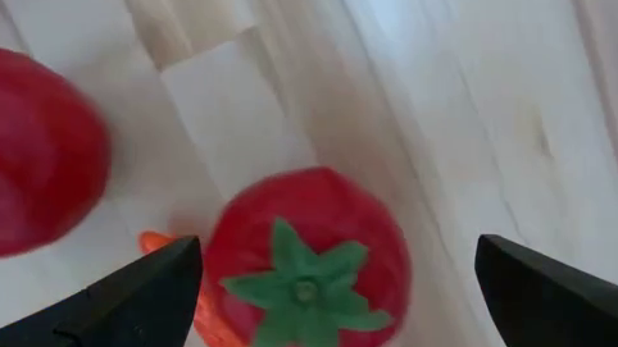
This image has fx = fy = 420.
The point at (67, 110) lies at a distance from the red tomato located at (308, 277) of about 0.095 m.
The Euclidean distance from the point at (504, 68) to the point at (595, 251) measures 0.088 m.
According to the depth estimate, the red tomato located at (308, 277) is 0.116 m from the camera.
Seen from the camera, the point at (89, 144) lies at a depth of 0.138 m.
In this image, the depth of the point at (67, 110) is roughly 0.135 m.
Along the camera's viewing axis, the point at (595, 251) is 0.176 m out.
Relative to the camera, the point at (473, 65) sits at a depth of 0.164 m.
